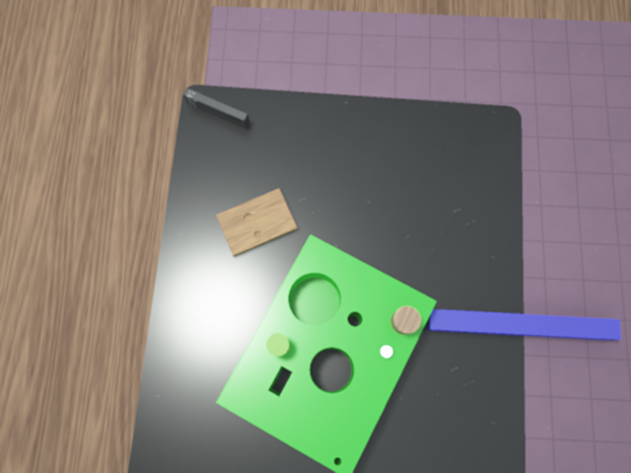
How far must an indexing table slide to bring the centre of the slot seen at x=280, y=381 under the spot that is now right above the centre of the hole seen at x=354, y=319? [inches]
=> 3.8 inches
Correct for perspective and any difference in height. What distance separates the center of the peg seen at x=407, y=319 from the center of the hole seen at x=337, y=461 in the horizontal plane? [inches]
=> 5.8 inches
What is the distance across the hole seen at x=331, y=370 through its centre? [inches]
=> 1.8 inches
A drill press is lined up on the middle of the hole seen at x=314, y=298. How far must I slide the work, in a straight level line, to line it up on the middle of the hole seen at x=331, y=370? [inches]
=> 2.8 inches
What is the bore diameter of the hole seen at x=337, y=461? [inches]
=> 0.3 inches
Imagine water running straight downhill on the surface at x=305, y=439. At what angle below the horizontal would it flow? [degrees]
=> 0°
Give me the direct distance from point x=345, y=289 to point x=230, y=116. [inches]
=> 9.6 inches
